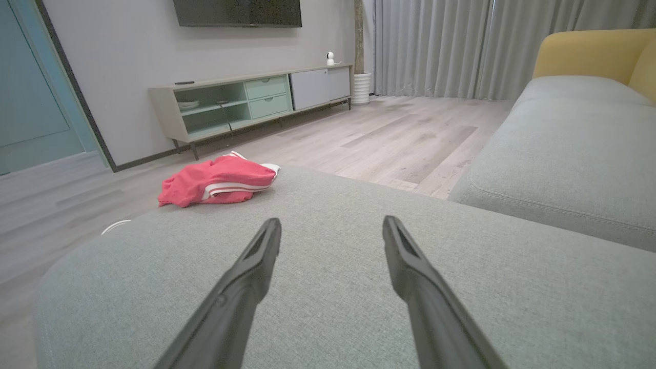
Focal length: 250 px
Could you work out the distance between the spot at pixel (284, 97) and the garment @ (216, 185) (cm)? No need to be exact. Say it as you would aloud.

Two hundred eleven centimetres.

Looking at this photo, what's the depth of the garment @ (216, 185) (cm)? No need to be exact. Say it as you would aloud.

Forty-one centimetres.

Estimate the distance from the camera to the spot at pixel (179, 222). I need it in cm. No need to be exact. Say it as you would aloud.

Forty centimetres.

How far does the spot at pixel (127, 295) lie from the point of view of this shot (cm)? No need to be exact. Say it as you would aloud.

Twenty-eight centimetres.

Need depth of the spot at pixel (57, 166) from the camera. I need it in cm. No need to be exact. Say it as you would aloud.

Two hundred seven centimetres.

depth from camera for the spot at pixel (501, 45)
I need it in cm. No need to be exact. Say it as you would aloud.

Two hundred seventy-six centimetres.

